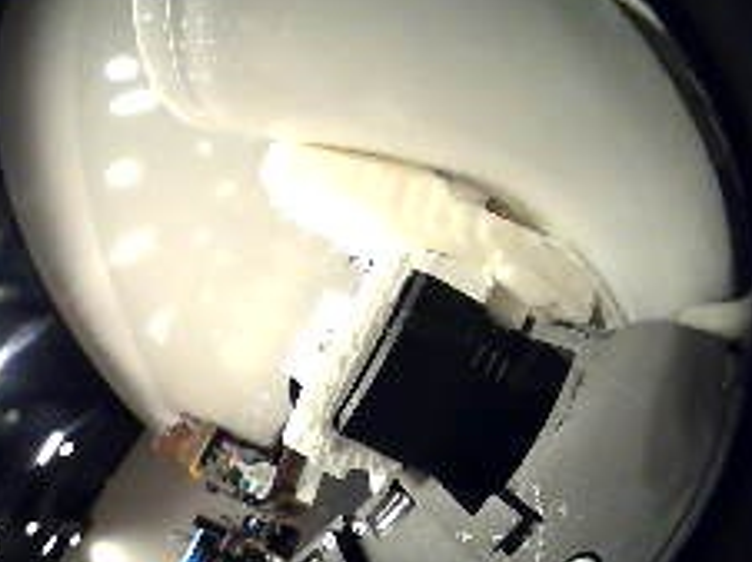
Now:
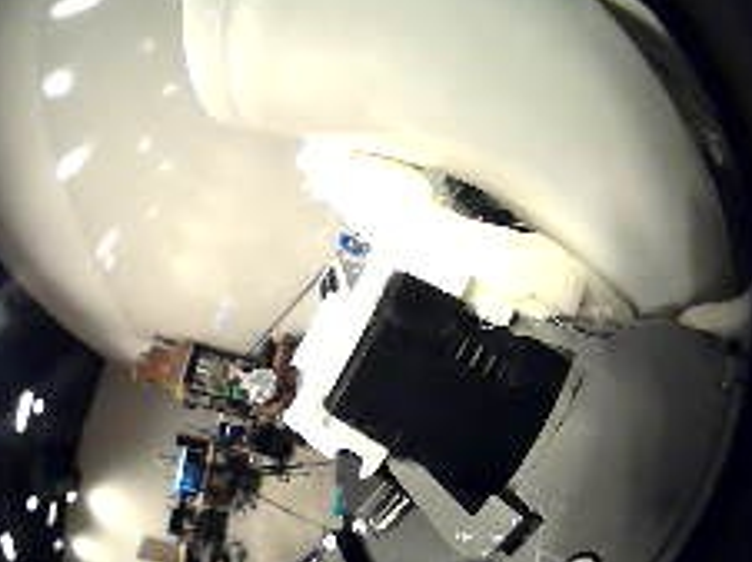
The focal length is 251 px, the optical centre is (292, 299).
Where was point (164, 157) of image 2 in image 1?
[175, 261]
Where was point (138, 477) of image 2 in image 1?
[144, 543]
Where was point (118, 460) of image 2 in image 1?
[129, 523]
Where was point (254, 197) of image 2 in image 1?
[245, 300]
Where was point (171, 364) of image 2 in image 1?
[191, 441]
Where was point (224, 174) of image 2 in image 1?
[219, 278]
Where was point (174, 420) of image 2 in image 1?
[197, 501]
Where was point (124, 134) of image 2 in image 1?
[146, 238]
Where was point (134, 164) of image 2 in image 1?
[155, 263]
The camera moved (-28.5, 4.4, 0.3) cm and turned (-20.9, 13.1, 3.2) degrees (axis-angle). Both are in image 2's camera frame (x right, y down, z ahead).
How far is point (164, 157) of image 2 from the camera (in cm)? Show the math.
In image 1: (175, 261)
Lens distortion: too large to triangulate
Depth by eye ≈ 77.2 cm
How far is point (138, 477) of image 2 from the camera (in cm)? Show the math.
In image 1: (144, 543)
Lens distortion: too large to triangulate
Depth by eye ≈ 437.2 cm
